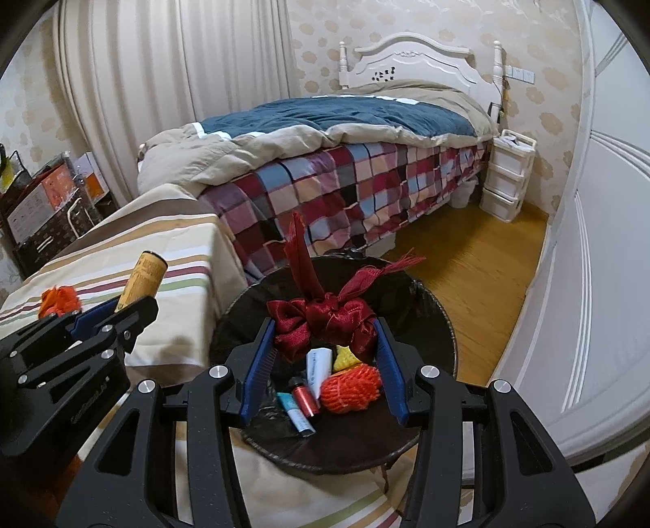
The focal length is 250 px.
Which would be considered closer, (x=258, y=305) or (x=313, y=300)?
(x=313, y=300)

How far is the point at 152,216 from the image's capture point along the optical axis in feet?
1.065

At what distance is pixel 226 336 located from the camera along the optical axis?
0.273m

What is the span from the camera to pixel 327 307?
0.117 metres

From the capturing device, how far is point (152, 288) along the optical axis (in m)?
0.138

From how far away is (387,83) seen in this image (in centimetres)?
153.8

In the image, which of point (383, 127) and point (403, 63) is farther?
point (403, 63)

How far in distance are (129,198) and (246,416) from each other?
7.060 ft

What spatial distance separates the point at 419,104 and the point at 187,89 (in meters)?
1.650

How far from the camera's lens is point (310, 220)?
2.033 ft

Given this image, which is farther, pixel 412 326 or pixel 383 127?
pixel 383 127

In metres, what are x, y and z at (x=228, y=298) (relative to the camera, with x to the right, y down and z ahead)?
(-0.129, 0.047, 0.311)

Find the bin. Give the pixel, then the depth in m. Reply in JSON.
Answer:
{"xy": [439, 325], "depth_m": 0.260}

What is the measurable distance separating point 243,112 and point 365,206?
97.0 centimetres

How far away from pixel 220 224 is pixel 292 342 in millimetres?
285

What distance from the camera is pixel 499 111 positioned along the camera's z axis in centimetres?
119.6

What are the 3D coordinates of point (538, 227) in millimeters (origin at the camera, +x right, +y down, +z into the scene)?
(1499, -248, 1288)

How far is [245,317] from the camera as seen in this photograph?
0.995ft
